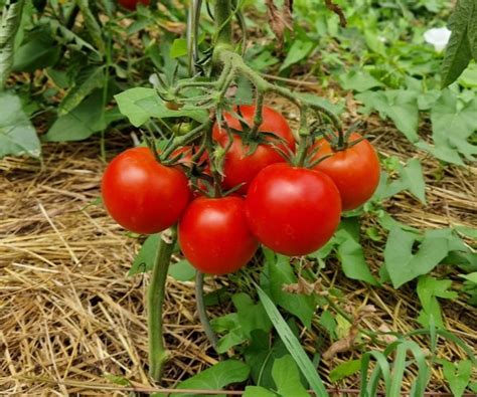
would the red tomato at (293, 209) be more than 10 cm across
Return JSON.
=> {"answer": false}
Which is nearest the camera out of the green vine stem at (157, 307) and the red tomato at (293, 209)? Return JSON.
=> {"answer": "red tomato"}
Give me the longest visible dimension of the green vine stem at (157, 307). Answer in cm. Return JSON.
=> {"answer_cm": 12.8}
